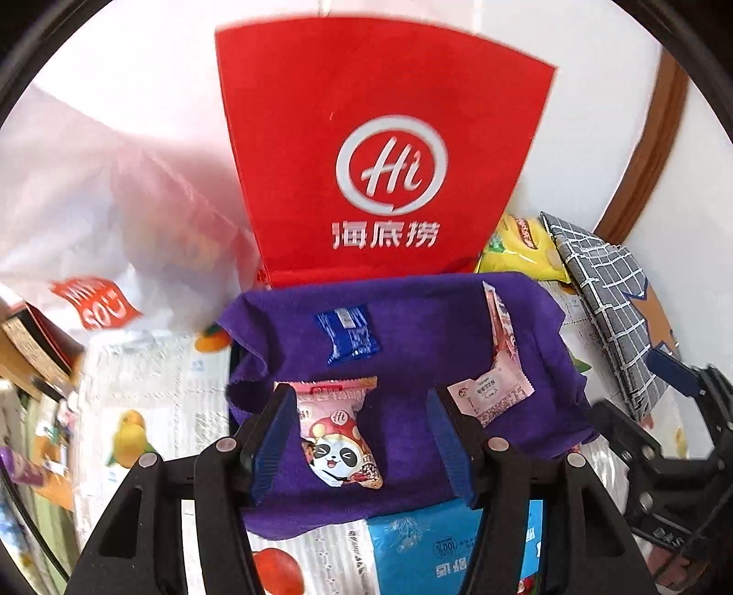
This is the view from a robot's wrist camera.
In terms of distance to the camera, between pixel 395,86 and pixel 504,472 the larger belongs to pixel 395,86.
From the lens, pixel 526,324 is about 0.286 meters away.
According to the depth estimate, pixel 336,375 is 0.257 meters from the camera.
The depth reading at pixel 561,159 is 0.315 meters.
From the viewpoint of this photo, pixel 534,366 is 0.262 meters away.
